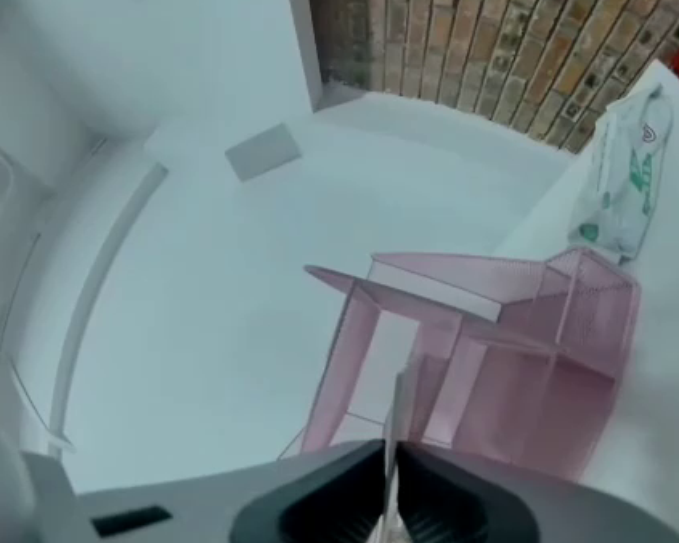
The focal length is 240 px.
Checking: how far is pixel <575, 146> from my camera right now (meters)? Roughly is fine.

approx. 0.49 meters

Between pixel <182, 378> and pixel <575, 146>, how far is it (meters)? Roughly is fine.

approx. 1.32 meters

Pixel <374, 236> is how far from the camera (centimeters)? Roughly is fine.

approx. 69 centimeters

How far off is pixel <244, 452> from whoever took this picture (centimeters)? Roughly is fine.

approx. 52 centimeters

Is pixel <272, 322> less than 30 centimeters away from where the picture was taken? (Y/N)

N

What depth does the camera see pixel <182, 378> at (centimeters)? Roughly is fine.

approx. 63 centimeters

